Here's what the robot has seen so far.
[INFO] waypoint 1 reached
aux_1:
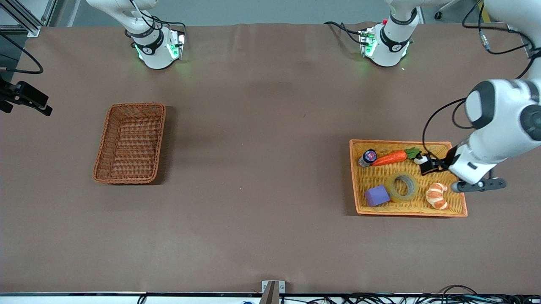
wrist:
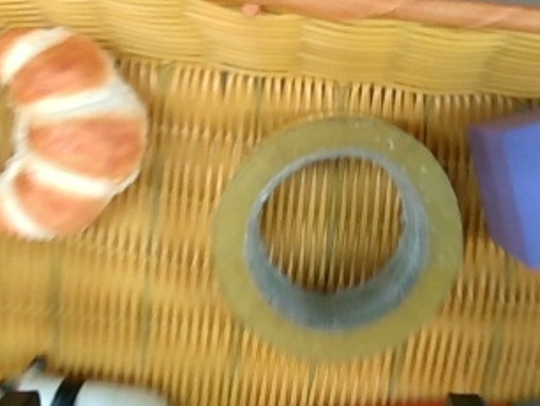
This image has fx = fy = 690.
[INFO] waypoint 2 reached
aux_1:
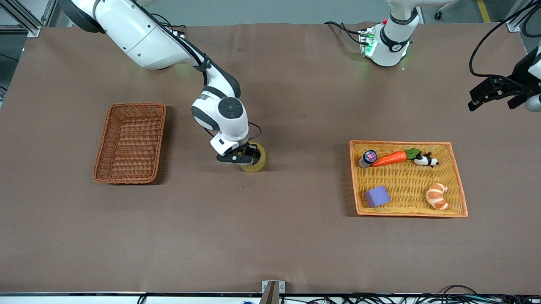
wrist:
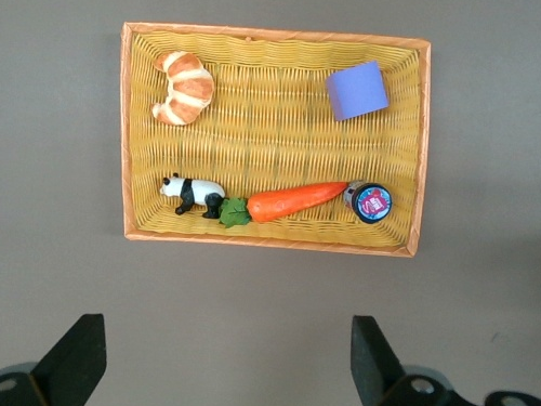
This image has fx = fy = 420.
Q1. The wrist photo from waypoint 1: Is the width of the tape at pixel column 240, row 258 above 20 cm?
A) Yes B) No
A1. B) No

